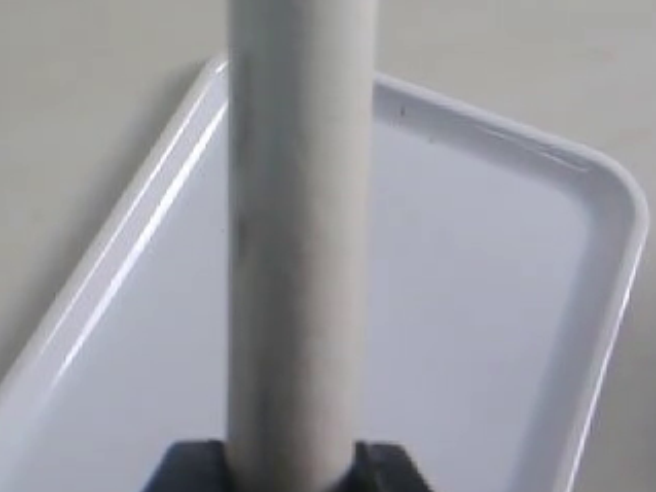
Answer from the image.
What's the depth of the spot at x=83, y=455 in this frame? [centimetres]
The spot at x=83, y=455 sits about 35.5 centimeters away.

Work out which of the spot at x=73, y=106 and the spot at x=426, y=433 is closer to the camera.
Pretty sure it's the spot at x=426, y=433.

The spot at x=638, y=153 or the spot at x=624, y=468, farther from camera?
That's the spot at x=638, y=153.

Depth of the spot at x=523, y=330 from the viewer? [centimetres]
Approximately 39.3 centimeters.

